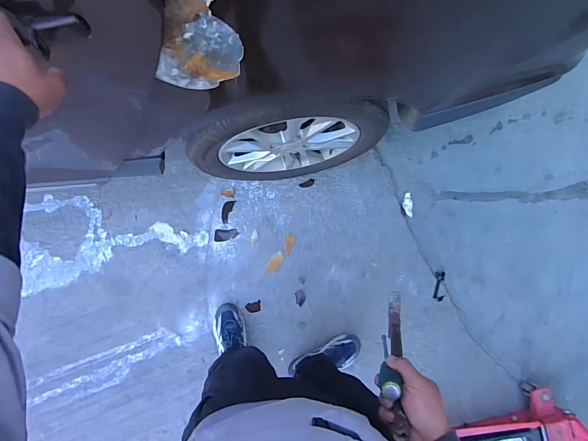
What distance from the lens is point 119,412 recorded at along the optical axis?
1.341 meters

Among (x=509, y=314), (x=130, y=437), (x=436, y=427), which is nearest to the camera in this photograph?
(x=436, y=427)

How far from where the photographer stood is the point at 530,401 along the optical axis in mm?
1410

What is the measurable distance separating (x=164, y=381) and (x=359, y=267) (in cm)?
82.7

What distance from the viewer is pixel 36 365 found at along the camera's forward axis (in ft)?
4.716

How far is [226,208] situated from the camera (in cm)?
146.3

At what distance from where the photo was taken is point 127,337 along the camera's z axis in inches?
54.24

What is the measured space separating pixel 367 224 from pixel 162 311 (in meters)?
0.850

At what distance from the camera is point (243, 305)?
1.424 meters

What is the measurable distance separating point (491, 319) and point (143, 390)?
1.357m

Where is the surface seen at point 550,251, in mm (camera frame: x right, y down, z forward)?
(1076, 131, 1578)

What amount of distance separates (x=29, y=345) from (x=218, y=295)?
71.2 cm

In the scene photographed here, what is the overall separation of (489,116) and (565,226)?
1.889 feet

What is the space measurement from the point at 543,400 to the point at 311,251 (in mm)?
1012

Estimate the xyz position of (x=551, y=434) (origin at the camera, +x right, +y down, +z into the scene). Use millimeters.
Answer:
(927, 769, 1353)

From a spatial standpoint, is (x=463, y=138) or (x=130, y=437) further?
(x=463, y=138)

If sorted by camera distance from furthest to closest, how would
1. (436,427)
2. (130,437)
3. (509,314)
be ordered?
(509,314)
(130,437)
(436,427)

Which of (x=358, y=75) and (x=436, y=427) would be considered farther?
(x=358, y=75)

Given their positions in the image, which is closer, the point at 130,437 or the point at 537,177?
the point at 130,437

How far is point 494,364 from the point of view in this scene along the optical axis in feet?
4.807

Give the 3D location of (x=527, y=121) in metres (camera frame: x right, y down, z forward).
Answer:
(1.035, -0.438, 1.665)

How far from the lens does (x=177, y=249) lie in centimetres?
142.8

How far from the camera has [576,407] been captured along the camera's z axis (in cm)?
149.2
